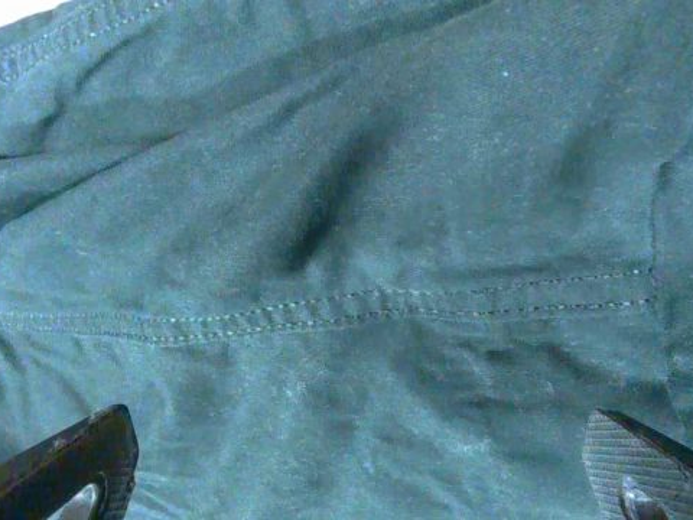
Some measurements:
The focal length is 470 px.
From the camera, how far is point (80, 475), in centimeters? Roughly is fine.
Somewhere near 8 centimeters.
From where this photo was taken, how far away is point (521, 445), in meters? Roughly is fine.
Estimated at 0.13 meters.
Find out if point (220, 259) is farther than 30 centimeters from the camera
No
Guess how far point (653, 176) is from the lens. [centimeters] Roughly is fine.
The depth is 11 centimeters.
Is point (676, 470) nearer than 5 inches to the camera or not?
Yes
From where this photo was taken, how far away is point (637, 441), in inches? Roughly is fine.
It's about 3 inches away.
